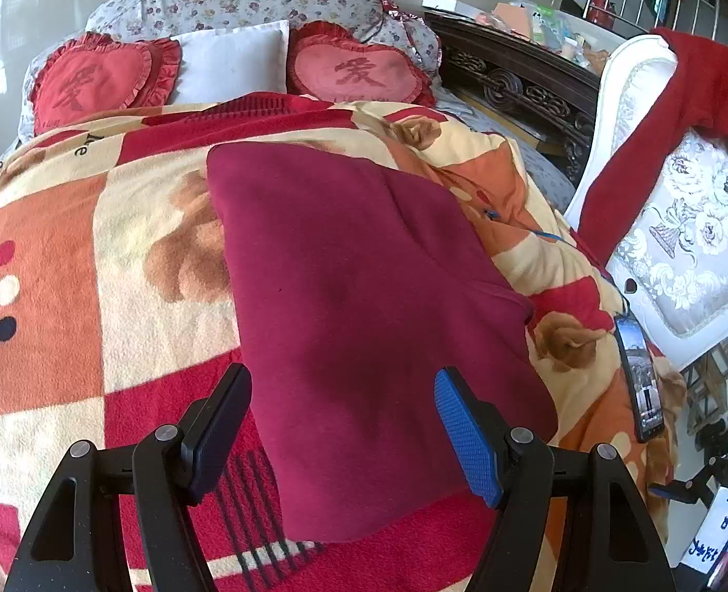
Is the white pillow seen at column 231, row 60 located more distant from the camera compared to the folded maroon fleece garment seen at column 345, row 275? Answer yes or no. Answer: yes
farther from camera: point column 222, row 163 than point column 508, row 80? Answer yes or no. Answer: no
Camera-to-point column 429, row 551 range? Tell me briefly. Answer: Somewhere near 5.5 inches.
